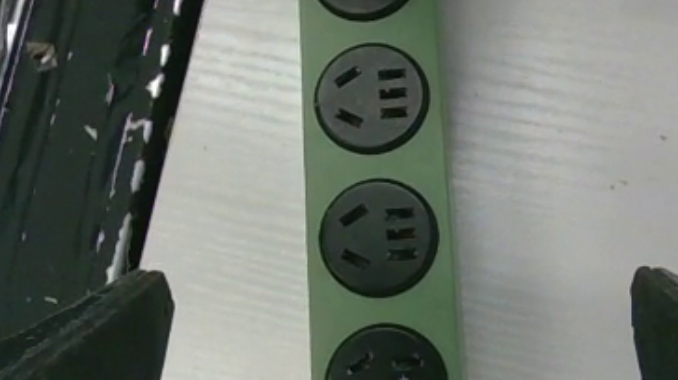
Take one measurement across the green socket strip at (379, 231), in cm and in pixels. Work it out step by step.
True size ≈ 4.4 cm
Edges: (310, 234), (452, 229)
Size in the image = √((452 - 310)² + (234 - 229)²) = 142 px
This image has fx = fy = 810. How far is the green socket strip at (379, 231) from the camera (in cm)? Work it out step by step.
Depth = focal length × true size / size in the image = 810 × 4.4 / 142 = 25.1 cm
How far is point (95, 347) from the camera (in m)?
0.114
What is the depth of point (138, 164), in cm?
29.2
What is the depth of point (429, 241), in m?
0.247
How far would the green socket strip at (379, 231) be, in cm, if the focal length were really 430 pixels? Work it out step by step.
Depth = focal length × true size / size in the image = 430 × 4.4 / 142 = 13.3 cm
